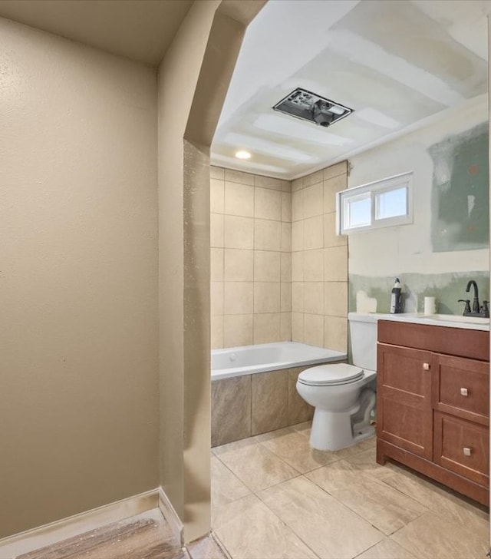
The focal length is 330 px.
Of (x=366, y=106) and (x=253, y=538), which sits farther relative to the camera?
(x=366, y=106)

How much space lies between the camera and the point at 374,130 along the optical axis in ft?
8.15

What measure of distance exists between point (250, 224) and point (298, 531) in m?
2.57

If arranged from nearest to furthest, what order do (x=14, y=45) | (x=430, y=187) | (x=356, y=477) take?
1. (x=14, y=45)
2. (x=356, y=477)
3. (x=430, y=187)

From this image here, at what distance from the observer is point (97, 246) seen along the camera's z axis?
1541mm

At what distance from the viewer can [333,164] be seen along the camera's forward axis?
317 cm

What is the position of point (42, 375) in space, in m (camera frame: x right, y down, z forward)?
(-0.87, 0.41, 1.43)

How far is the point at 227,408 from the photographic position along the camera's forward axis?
2410 millimetres

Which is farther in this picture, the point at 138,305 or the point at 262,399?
the point at 262,399

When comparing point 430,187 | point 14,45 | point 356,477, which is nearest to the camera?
point 14,45

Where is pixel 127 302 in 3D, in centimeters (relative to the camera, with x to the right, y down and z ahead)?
(-57, 11, 161)

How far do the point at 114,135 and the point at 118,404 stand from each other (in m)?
1.27

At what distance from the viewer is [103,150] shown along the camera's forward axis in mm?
1555

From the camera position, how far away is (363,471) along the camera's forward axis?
2.02 metres

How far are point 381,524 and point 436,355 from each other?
0.87 metres

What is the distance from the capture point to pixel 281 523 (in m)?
1.58

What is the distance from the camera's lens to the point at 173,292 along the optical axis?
4.96ft

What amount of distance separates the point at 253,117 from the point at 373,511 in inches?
95.6

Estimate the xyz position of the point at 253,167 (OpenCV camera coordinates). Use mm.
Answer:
(80, -1107, 3314)

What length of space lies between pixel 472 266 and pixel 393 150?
1.11m

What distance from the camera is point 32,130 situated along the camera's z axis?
142 centimetres

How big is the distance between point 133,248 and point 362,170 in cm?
217
